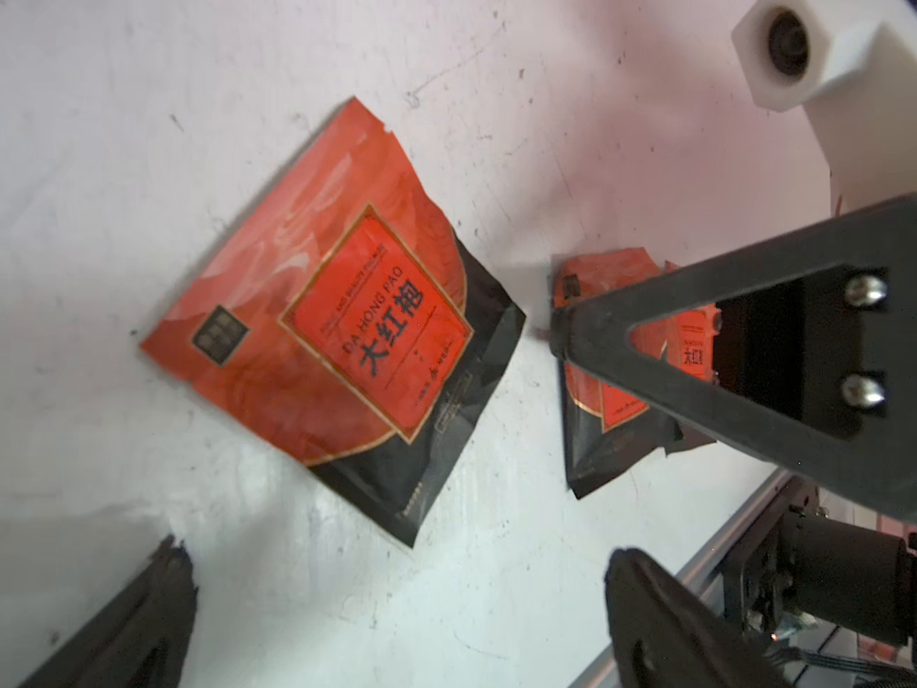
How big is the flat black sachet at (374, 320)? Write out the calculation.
Physical size ≈ 7.6 cm
Edges: (276, 445), (450, 224)
Apparent size = √((450 - 276)² + (445 - 224)²) = 281 px
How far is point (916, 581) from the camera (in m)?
0.273
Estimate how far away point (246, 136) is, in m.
0.107
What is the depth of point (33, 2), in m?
0.082
